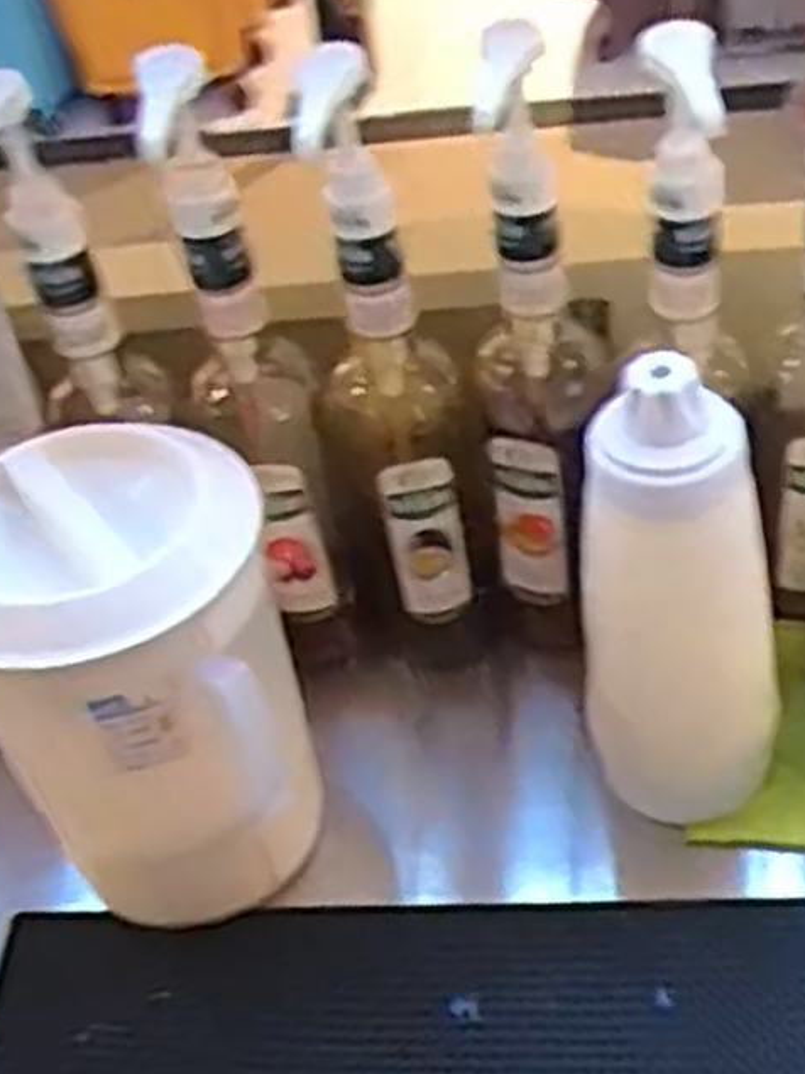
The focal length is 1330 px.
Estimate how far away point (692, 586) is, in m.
0.61
